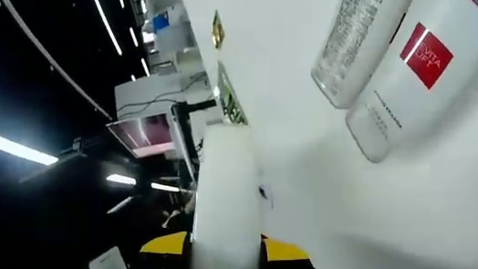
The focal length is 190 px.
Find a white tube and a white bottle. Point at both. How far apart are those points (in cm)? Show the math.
White tube: at (225, 229), depth ~ 9.4 cm
White bottle: at (369, 33), depth ~ 4.3 cm
Gap in the image plane ~ 9.6 cm
Depth gap = 9.4 - 4.3 = 5.1 cm
Total distance = sqrt(gap in the image plane**2 + depth gap**2) = sqrt(9.6**2 + 5.1**2) = 10.9 cm
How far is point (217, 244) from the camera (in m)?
0.09
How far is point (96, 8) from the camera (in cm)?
297.9
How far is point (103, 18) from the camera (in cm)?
334.9
